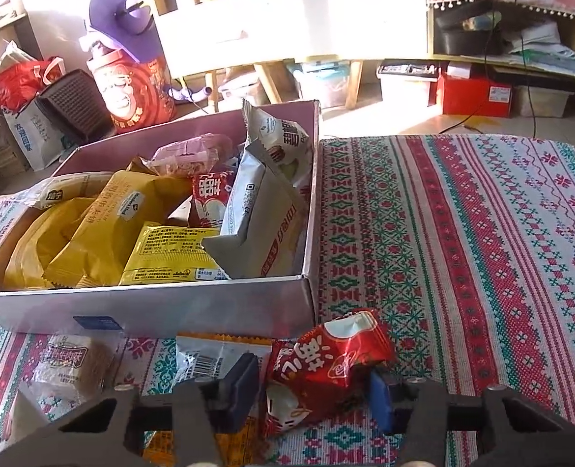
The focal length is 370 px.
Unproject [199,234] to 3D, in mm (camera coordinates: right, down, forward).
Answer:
(-49, 0, 201)

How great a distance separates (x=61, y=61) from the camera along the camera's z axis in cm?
121.9

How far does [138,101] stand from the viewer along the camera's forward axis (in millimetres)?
1192

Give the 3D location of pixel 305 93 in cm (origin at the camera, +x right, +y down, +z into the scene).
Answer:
(5.5, -46.3, 114.4)

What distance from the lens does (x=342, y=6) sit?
855 mm

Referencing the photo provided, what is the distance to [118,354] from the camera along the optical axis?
0.628 ft

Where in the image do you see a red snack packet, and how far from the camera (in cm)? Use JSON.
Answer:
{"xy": [324, 369], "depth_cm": 12.1}

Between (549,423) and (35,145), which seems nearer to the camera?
(549,423)

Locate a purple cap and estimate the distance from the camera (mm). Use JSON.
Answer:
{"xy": [114, 15], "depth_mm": 940}

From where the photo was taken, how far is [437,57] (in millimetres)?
911

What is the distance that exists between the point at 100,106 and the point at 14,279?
1357 millimetres

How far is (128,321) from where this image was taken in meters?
0.185

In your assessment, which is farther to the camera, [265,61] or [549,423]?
[265,61]

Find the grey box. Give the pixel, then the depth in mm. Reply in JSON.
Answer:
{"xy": [156, 306], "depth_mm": 172}

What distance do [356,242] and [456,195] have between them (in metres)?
0.090

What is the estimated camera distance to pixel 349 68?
1031 mm

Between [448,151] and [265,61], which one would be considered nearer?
[448,151]

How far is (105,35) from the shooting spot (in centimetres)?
94.6

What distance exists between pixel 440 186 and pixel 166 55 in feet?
3.447

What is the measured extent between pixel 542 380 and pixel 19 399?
0.822 ft

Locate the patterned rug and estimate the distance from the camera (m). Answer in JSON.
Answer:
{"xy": [508, 266], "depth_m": 0.193}
